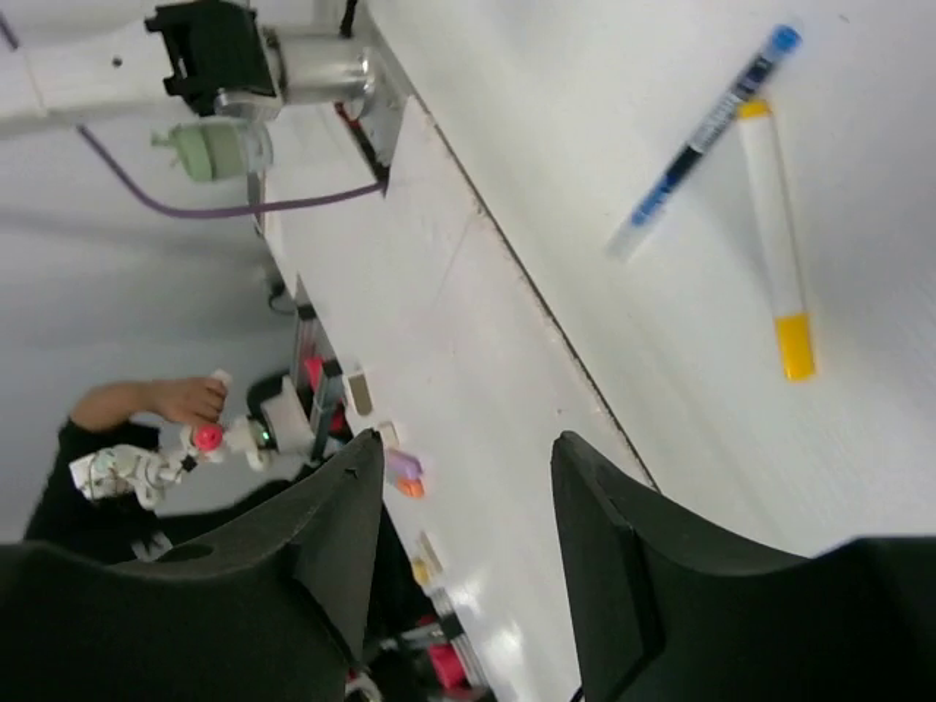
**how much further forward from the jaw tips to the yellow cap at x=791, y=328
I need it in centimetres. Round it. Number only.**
9

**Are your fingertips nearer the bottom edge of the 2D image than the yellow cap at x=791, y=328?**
yes

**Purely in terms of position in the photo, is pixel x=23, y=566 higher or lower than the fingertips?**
lower

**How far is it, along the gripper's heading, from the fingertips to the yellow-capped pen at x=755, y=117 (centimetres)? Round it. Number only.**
15

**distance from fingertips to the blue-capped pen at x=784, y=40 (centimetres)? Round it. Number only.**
20

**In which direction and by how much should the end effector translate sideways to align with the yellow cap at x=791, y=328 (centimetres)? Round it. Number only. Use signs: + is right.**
+14

